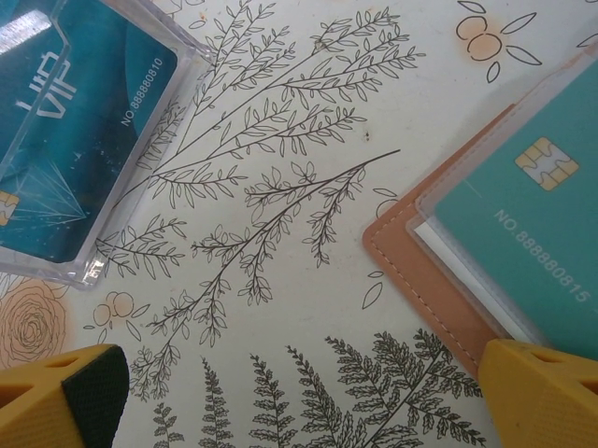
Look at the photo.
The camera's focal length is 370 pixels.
- Is it true or false that the teal credit card at [521, 215] lies on the side of the blue credit card at [86, 77] opposite the right?
- False.
- Which direction, right or left as seen in the image, should the blue credit card at [86, 77] be nudged to get it farther from the teal credit card at [521, 215]?
- Left.
- If you cropped rows off the bottom of the photo one at a time, which of the teal credit card at [521, 215] or the blue credit card at [86, 77] would disappear first?
- The teal credit card.
